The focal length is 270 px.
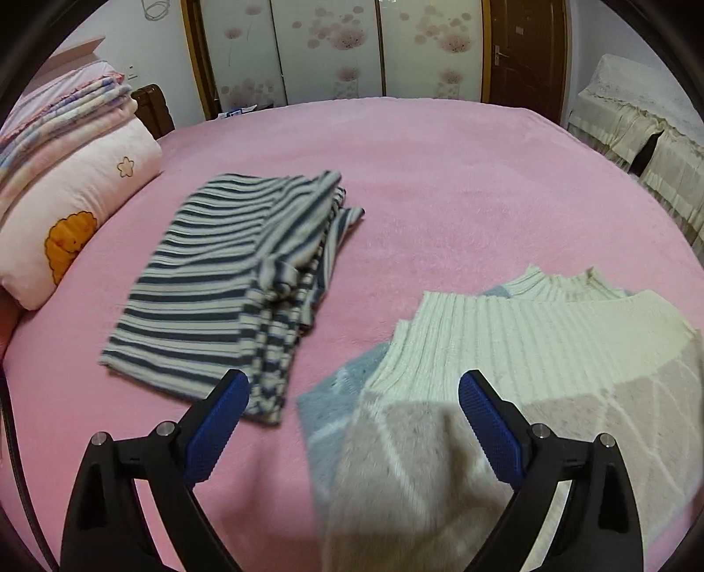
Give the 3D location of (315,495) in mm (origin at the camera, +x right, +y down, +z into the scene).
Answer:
(-20, 114, 125)

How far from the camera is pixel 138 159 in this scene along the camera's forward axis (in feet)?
1.66

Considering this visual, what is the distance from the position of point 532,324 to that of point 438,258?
11.2cm

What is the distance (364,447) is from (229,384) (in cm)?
7.9

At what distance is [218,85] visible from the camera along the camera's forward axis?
4.761 ft

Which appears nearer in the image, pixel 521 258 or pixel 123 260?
pixel 521 258

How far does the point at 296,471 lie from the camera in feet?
0.47

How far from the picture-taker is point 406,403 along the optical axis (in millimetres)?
142

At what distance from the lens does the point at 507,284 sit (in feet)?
0.68

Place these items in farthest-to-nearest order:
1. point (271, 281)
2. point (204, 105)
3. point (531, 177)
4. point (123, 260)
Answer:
1. point (204, 105)
2. point (531, 177)
3. point (123, 260)
4. point (271, 281)

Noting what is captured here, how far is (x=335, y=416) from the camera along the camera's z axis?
15.2cm

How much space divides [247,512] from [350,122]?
84.8 cm

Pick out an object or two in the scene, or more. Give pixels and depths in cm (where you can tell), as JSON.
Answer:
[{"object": "folded striped garment", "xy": [211, 282], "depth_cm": 21.6}, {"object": "cream knit sweater", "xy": [506, 343], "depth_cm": 16.9}, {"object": "pillow", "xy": [66, 211]}]

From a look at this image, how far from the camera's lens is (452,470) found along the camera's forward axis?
0.366 feet

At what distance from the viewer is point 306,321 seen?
20.8 centimetres

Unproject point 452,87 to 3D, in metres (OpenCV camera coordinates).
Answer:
(0.709, -1.457, 1.357)

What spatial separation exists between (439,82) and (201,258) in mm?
1969

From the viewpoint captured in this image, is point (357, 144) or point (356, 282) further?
point (357, 144)
